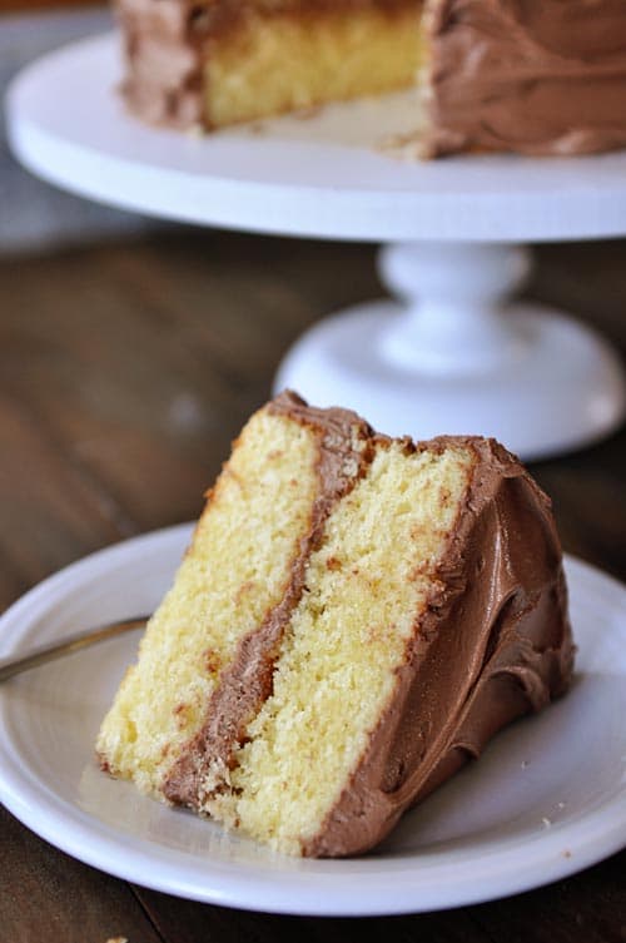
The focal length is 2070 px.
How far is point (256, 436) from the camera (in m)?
0.500
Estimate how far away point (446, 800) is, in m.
0.463
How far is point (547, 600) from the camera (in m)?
0.481
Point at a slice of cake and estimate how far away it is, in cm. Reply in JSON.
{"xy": [342, 630], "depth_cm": 46.5}
